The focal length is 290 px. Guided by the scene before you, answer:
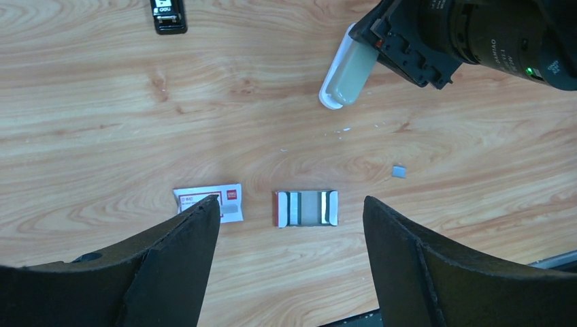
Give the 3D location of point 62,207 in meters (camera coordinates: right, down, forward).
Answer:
(-0.224, 0.040, 0.281)

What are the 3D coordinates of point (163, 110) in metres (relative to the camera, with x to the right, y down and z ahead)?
(-0.136, -0.059, 0.306)

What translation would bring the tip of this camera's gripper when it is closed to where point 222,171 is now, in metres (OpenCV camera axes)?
(-0.075, -0.012, 0.164)

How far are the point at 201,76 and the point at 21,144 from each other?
0.593 feet

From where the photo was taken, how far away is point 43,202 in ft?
0.912

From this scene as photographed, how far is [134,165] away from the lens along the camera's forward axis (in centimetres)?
29.6

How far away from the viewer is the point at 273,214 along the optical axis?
0.321 metres

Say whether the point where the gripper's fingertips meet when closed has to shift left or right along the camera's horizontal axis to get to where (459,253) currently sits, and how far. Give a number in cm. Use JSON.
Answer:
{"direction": "right", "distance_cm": 4.7}

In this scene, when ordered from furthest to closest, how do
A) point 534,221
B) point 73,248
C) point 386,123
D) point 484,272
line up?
point 534,221
point 386,123
point 73,248
point 484,272

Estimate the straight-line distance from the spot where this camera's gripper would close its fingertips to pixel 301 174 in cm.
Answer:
18.2

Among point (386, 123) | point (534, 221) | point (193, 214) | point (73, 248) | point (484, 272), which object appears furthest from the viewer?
point (534, 221)

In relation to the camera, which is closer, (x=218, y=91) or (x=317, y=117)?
(x=218, y=91)

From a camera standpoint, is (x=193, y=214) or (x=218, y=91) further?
(x=218, y=91)

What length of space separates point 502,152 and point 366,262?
0.238m

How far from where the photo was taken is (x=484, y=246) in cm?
37.3

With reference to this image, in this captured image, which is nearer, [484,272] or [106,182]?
[484,272]

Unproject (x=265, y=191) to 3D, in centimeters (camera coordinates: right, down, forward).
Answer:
(-3.1, 2.7, 32.1)

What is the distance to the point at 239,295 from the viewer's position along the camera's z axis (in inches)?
12.15

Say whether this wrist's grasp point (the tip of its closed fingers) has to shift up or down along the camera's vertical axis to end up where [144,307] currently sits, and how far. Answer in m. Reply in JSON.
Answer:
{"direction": "down", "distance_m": 0.018}

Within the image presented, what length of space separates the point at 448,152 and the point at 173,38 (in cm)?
35.1

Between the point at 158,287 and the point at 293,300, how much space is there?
0.267 meters

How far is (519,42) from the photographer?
0.429 feet

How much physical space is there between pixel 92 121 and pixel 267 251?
0.726ft

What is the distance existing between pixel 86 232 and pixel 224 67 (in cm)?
21.8

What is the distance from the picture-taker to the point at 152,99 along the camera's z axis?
30.4 centimetres

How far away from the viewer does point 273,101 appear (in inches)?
13.00

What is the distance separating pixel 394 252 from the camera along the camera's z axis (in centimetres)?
10.4
